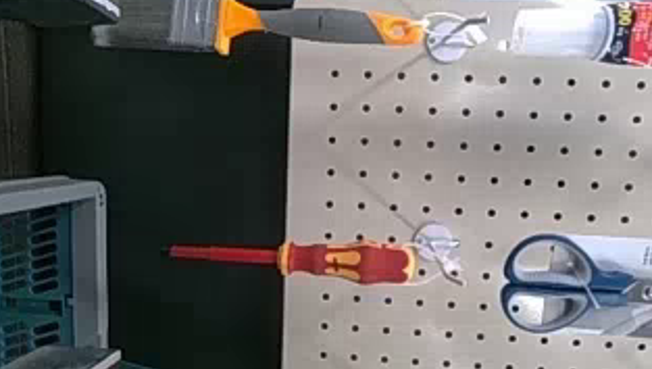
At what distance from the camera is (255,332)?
44.4 centimetres

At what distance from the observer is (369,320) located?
41.8 centimetres

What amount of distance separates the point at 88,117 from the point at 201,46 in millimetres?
184

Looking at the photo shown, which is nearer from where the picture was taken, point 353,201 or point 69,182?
point 69,182

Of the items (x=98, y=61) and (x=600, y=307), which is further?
(x=98, y=61)

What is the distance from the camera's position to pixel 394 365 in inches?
16.57

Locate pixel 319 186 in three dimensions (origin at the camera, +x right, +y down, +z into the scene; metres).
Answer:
(-0.005, 0.002, 0.410)

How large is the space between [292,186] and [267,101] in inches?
3.29

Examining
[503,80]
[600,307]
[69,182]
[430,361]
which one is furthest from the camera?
[430,361]

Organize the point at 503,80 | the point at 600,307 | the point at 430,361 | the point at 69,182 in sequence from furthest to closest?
the point at 430,361 > the point at 503,80 > the point at 600,307 > the point at 69,182

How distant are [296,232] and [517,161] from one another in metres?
0.21

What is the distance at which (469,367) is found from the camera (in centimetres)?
41.4

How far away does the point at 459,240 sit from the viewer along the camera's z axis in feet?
1.32

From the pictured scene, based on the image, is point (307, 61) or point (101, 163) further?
point (101, 163)

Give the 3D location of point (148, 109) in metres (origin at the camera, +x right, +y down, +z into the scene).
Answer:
(-0.167, -0.071, 0.431)

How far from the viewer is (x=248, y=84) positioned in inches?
16.66

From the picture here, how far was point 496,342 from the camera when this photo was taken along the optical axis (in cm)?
40.9

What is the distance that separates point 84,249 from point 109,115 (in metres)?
0.17

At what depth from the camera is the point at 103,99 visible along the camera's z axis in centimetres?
43.5

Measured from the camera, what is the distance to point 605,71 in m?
0.37

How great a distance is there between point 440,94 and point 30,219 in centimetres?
33.0

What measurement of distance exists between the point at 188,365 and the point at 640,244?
0.41m

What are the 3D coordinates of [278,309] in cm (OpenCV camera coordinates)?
(-4.7, 12.2, 44.0)
